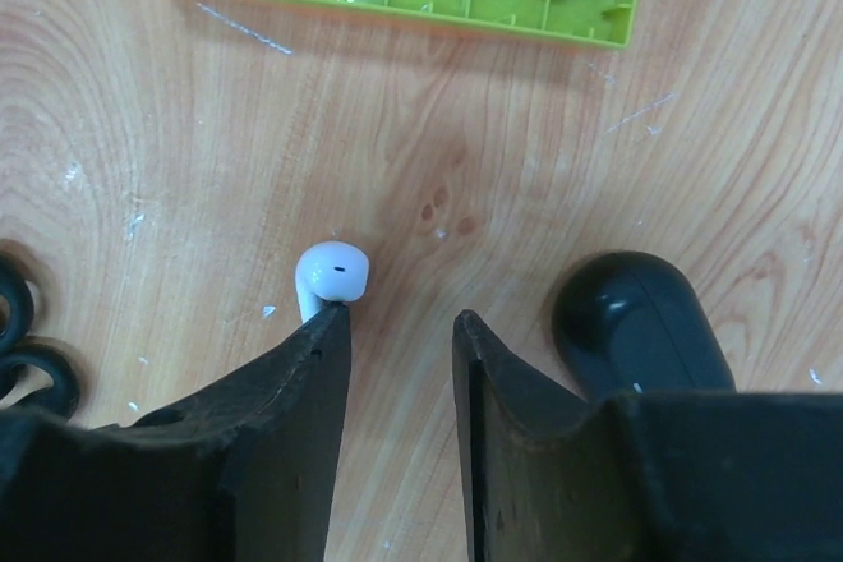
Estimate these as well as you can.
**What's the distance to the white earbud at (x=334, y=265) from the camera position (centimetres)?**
14.2

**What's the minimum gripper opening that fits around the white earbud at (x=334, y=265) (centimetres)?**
2.1

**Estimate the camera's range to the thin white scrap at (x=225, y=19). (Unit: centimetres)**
12.7

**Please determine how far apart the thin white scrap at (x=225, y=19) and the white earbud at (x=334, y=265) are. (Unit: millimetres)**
64

